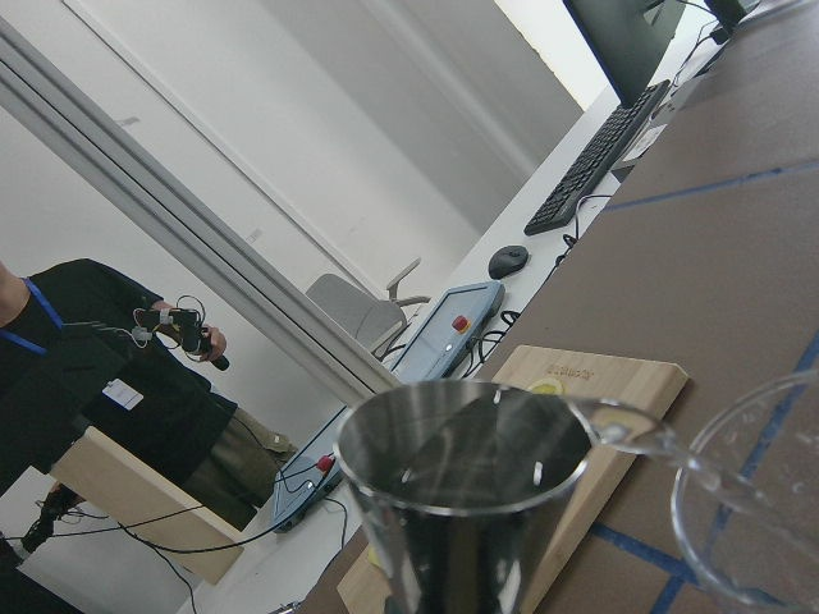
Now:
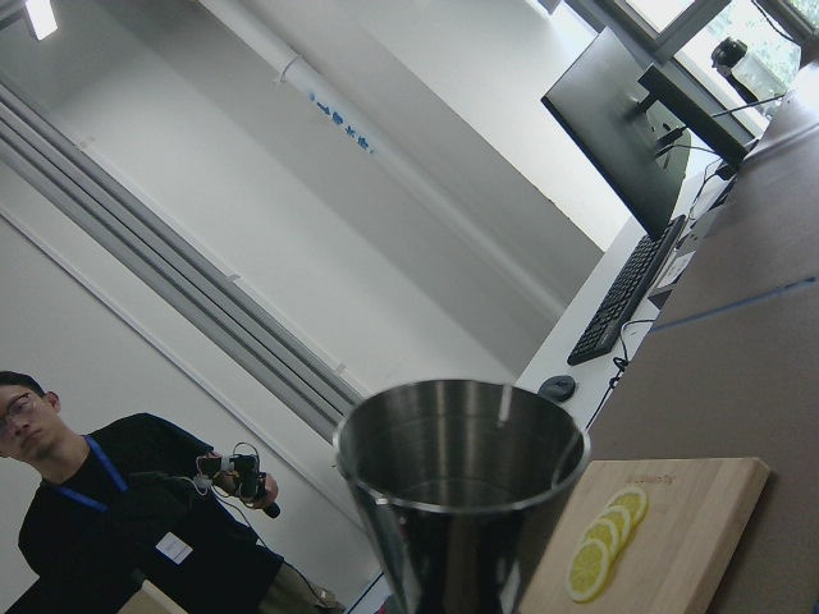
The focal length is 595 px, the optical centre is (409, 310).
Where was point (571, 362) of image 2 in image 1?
[527, 232]
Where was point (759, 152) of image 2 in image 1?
[757, 16]
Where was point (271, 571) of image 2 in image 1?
[224, 417]
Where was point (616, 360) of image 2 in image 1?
[565, 237]
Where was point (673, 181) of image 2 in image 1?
[659, 41]
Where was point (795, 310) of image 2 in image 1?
[753, 203]
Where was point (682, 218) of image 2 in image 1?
[666, 83]
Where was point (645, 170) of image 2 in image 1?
[630, 28]
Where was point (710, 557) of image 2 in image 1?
[611, 460]
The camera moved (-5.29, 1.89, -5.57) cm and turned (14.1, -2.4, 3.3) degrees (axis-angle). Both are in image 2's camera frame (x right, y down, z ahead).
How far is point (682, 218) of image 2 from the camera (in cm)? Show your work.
In image 1: (666, 83)
Lens distortion: small
With the camera's turn undone = (666, 83) rotated by (-14.1, 2.4, -3.3) degrees = (670, 223)
Parallax in x = 670 - 682 = -12 px
Pixels from centre = 670 - 409 = 261 px
Depth = (focal length × move right - pixels from centre × move ahead) / parallax = (595 × (-5.29) - 261 × (-5.57)) / (-12) = (-3147.55 - (-1453.77)) / (-12) = -1693.78 / (-12) = 141.1 cm
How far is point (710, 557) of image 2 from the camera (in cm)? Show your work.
In image 1: (611, 460)
Lens distortion: small
With the camera's turn undone = (611, 460) rotated by (-14.1, 2.4, -3.3) degrees = (675, 619)
Parallax in y = 619 - 557 = 62 px
Pixels from centre = 619 - 310 = 309 px
Depth = (focal length × move down - pixels from centre × move ahead) / parallax = (595 × 1.89 - 309 × (-5.57)) / 62 = (1124.55 - (-1721.13)) / 62 = 2845.68 / 62 = 45.9 cm
